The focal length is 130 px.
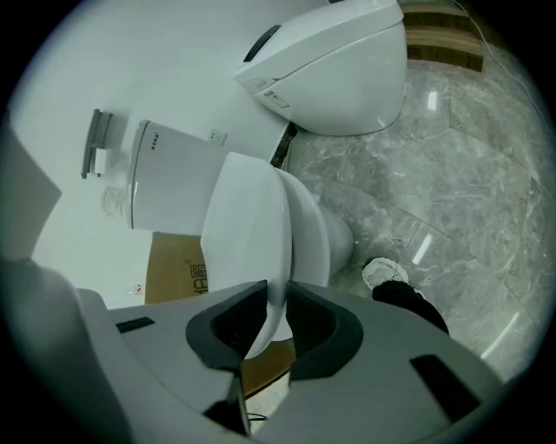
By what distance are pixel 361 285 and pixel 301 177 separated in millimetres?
609

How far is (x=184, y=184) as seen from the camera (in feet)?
1.16

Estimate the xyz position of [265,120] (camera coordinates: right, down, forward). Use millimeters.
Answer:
(-77, -564, 638)

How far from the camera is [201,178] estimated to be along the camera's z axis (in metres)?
0.37

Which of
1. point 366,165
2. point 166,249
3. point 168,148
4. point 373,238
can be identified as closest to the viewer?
point 168,148

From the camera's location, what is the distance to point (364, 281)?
1.343 feet

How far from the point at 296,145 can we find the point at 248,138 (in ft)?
1.03

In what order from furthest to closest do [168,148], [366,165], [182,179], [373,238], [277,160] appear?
[277,160] → [366,165] → [373,238] → [182,179] → [168,148]

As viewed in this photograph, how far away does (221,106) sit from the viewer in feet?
1.59

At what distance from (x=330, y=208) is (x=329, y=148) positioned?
32.1 centimetres

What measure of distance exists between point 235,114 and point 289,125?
0.35m

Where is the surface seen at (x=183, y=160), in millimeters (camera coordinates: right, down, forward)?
(-284, -175, 322)

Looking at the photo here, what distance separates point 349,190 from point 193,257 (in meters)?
0.80

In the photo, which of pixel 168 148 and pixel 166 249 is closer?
pixel 168 148

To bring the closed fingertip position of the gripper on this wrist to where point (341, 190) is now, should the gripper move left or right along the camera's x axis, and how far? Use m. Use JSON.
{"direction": "right", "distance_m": 0.284}

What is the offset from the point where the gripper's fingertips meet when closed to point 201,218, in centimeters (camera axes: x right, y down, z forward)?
(-27.5, -5.4, 32.9)

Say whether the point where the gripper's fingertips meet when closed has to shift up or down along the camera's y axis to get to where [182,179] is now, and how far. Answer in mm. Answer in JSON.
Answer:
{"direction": "up", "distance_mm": 175}

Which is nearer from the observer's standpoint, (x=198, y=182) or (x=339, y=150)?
(x=198, y=182)

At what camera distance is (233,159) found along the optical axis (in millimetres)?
294

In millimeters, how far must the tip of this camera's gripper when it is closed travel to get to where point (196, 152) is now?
416

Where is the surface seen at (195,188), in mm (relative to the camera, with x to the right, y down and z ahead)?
(-268, -100, 377)

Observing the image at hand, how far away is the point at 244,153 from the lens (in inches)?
27.10

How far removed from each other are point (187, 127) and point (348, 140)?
2.510 ft

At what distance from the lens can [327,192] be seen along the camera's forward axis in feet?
1.93

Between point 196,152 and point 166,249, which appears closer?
point 196,152

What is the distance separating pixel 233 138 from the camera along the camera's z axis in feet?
2.00

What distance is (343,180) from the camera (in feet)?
1.76
